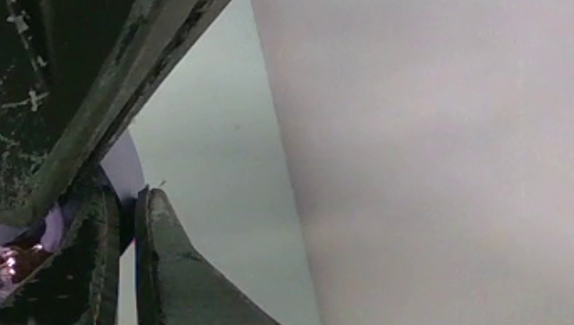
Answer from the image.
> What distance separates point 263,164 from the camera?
61.2 centimeters
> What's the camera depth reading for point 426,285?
57.3 centimeters
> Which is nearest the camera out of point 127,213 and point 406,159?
point 127,213
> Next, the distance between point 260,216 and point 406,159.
12.0 centimeters
